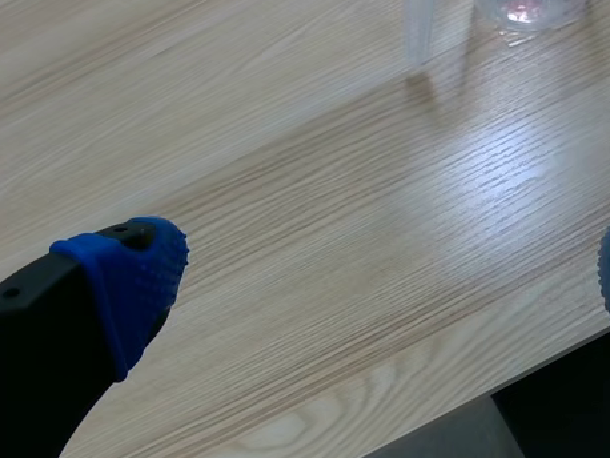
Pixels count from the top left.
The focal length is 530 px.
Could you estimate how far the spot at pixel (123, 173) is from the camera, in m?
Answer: Approx. 0.380 m.
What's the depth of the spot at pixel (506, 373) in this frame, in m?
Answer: Approx. 0.243 m.
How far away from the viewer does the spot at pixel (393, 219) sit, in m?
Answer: Approx. 0.298 m.
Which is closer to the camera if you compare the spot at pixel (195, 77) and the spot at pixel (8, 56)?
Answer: The spot at pixel (195, 77).
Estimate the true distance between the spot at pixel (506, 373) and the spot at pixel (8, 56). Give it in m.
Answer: Approx. 0.493 m.
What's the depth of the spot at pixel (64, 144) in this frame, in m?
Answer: Approx. 0.413 m.
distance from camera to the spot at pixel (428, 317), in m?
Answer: Approx. 0.266 m.
